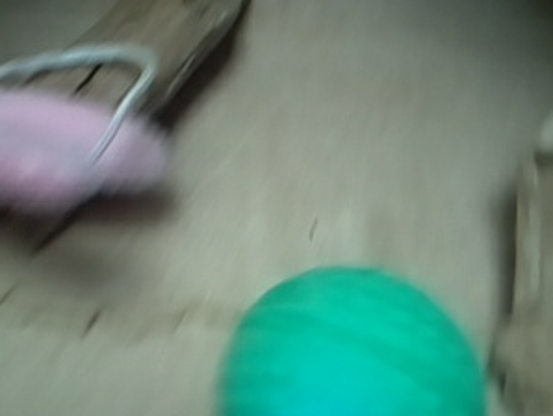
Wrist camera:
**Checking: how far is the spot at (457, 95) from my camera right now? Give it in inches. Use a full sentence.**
The distance between the lens and the spot at (457, 95) is 5.0 inches.

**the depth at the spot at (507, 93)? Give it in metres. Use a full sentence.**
Measured from the camera, the spot at (507, 93) is 0.129 metres away.

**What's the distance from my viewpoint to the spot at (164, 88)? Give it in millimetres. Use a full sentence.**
The distance between the lens and the spot at (164, 88) is 113 millimetres.

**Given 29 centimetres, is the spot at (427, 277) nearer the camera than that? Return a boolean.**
True

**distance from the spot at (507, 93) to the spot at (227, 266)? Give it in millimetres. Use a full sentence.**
The Euclidean distance from the spot at (507, 93) to the spot at (227, 266) measures 68 millimetres.

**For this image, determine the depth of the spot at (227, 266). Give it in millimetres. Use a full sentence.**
The spot at (227, 266) lies at roughly 116 millimetres from the camera.

